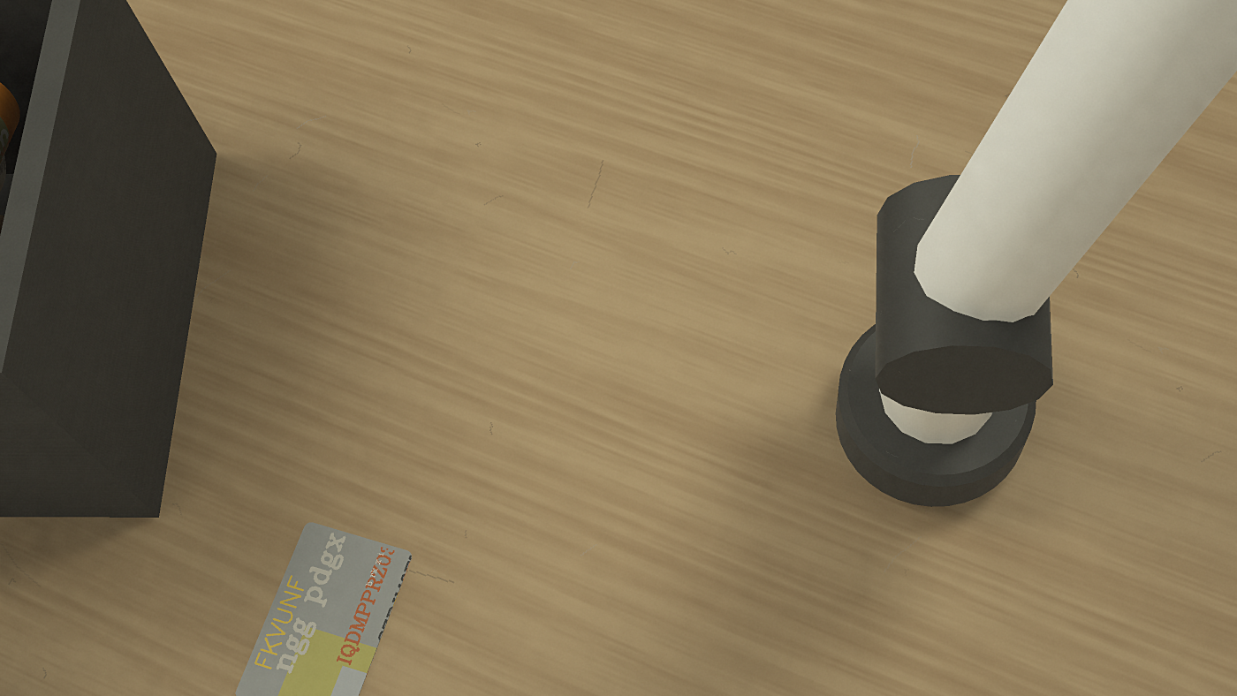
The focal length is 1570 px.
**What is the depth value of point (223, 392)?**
30.1 inches

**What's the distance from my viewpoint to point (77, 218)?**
25.7 inches

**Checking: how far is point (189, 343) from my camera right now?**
30.6 inches

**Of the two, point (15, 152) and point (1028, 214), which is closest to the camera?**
Point (1028, 214)

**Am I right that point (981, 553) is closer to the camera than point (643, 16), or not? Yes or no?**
Yes

